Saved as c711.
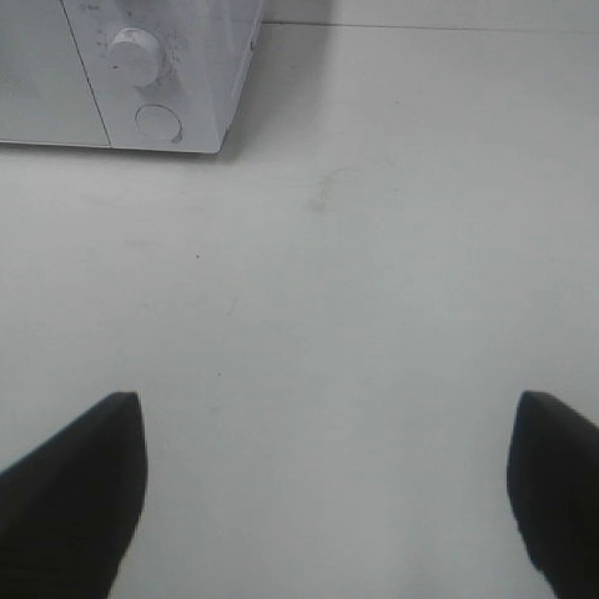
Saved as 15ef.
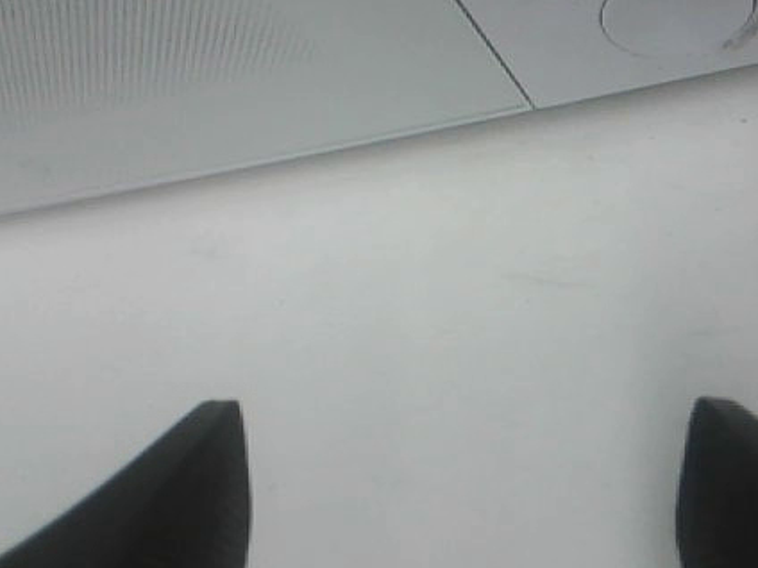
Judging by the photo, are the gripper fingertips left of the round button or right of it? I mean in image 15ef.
Left
